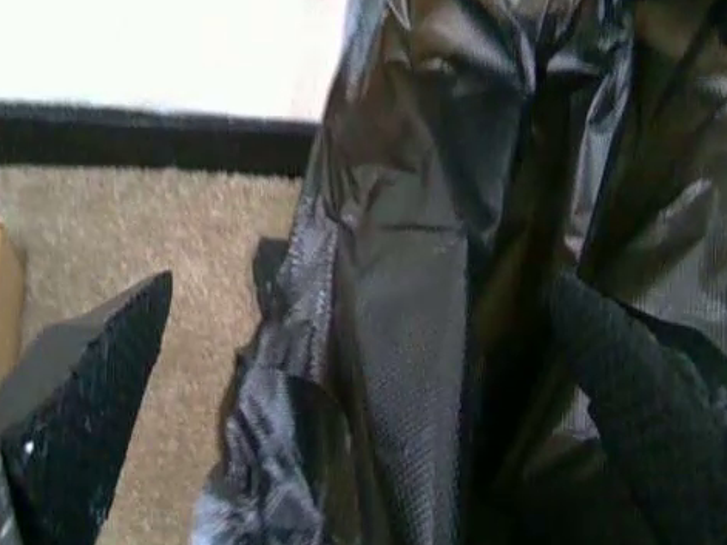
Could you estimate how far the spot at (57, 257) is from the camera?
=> approx. 37.6 centimetres
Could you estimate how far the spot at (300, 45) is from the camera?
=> approx. 38.4 centimetres
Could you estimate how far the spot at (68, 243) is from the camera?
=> approx. 38.3 centimetres
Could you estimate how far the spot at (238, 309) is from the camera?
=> approx. 41.2 centimetres
